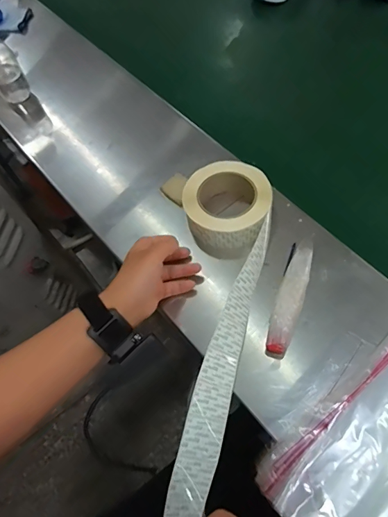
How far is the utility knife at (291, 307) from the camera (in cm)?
48.7
